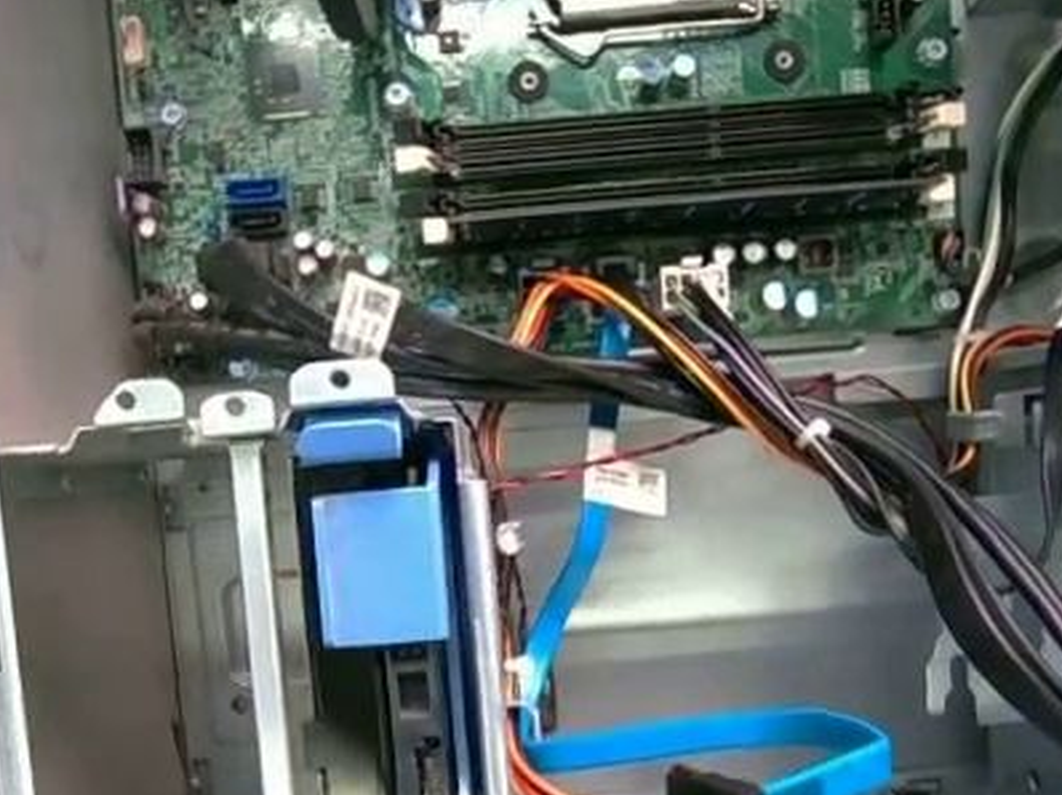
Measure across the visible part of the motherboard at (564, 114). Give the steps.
Actual size ≈ 23.7 cm
Endpoints: (124, 114), (959, 114)
Size in pixels = 959 - 124 = 835 px
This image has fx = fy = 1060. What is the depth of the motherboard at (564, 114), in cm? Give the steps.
Distance = focal length * actual size / size in pixels = 1060 * 23.7 / 835 = 30.1 cm
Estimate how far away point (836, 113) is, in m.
0.30
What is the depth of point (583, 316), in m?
0.31
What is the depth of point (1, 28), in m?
0.24
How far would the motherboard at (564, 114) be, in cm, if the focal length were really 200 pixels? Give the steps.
Distance = focal length * actual size / size in pixels = 200 * 23.7 / 835 = 5.7 cm
